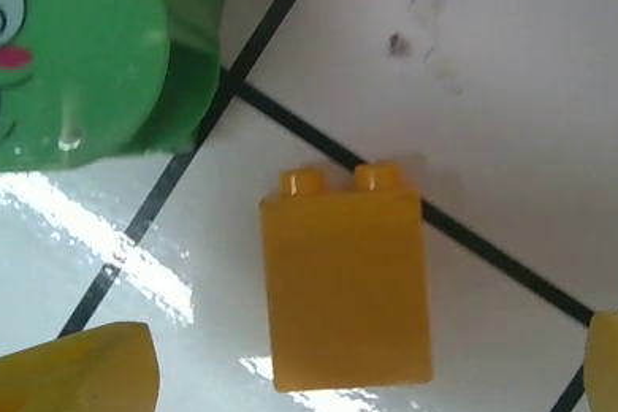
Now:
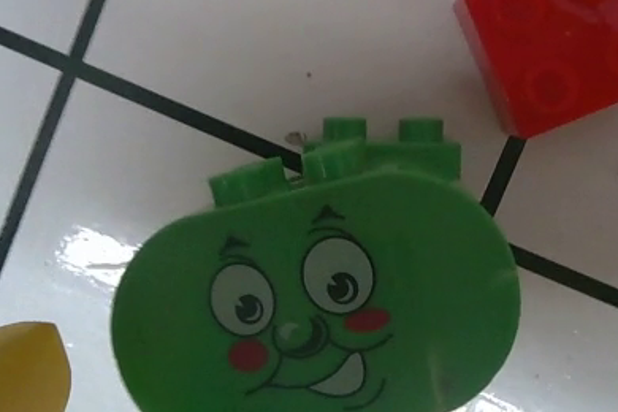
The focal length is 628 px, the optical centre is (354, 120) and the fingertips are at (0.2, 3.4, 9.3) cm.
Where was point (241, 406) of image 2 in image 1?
out of view
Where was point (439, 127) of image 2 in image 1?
out of view
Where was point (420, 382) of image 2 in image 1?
[50, 129]
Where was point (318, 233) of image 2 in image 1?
out of view
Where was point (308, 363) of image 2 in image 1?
out of view
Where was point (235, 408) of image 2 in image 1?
out of view
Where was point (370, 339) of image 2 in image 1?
[8, 77]
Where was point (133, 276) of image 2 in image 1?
out of view
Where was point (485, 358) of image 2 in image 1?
[119, 115]
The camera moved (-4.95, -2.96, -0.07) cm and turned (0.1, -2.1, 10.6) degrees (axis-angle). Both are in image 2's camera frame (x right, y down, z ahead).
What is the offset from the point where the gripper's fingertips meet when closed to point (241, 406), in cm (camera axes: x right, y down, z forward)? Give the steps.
Match in image 1: out of view, so can't triangulate
Depth ≈ 9.4 cm
Right of the camera = (x - centre x) * depth / focal length = (241 - 354) * 9.4 / 628 = -1.7 cm
Down from the camera = (y - centre y) * depth / focal length = (406 - 120) * 9.4 / 628 = 4.3 cm
From the fingertips = (right, down, depth) - fingertips = (-1.7, 4.3, 9.4) - (0.2, 3.4, 9.3) = (-1.9, 0.9, 0.1) cm
Between the fingers? yes
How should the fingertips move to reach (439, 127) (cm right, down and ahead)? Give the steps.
Match in image 1: out of view, so can't triangulate
Depth ≈ 12.9 cm
Right of the camera = (x - centre x) * depth / focal length = (439 - 354) * 12.9 / 628 = 1.7 cm
Down from the camera = (y - centre y) * depth / focal length = (127 - 120) * 12.9 / 628 = 0.1 cm
From the fingertips = (right, down, depth) - fingertips = (1.7, 0.1, 12.9) - (0.2, 3.4, 9.3) = (1.5, -3.3, 3.6) cm
Between the fingers? no
